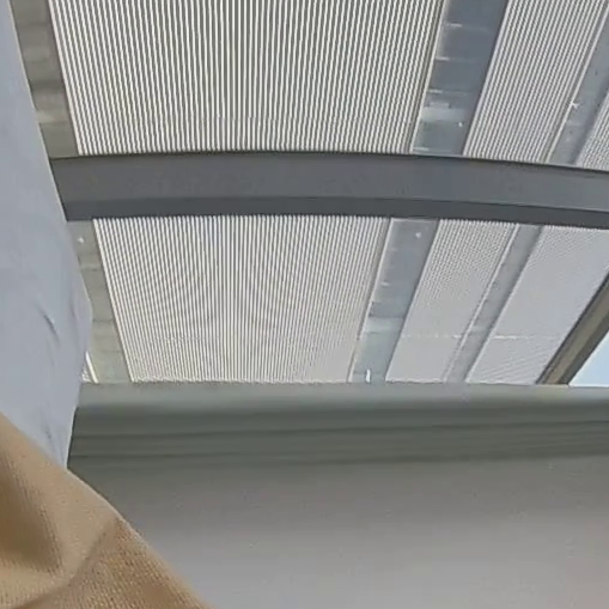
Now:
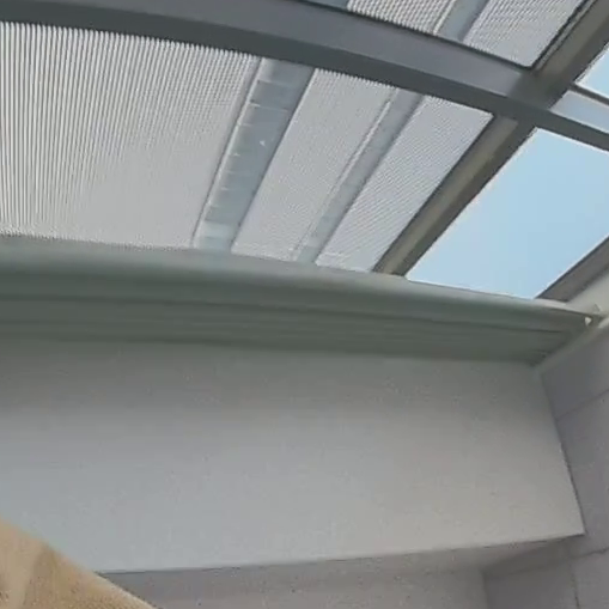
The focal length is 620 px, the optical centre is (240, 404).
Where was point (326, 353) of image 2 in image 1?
[501, 459]
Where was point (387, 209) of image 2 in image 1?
[543, 322]
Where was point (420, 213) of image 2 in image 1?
[578, 325]
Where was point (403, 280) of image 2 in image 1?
[569, 387]
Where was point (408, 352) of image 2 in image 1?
[581, 450]
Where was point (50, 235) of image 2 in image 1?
[244, 375]
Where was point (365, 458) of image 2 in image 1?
[545, 558]
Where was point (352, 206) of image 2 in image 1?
[514, 324]
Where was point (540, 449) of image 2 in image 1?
out of view
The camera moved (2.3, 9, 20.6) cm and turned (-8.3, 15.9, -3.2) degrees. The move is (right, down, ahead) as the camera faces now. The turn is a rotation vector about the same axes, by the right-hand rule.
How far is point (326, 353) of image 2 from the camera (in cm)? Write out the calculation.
Match in image 1: (501, 459)
Lens distortion: too large to triangulate
Estimated depth ≈ 234.6 cm
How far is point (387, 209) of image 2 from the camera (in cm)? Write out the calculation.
Match in image 1: (543, 322)
Lens distortion: too large to triangulate
Estimated depth ≈ 188.0 cm
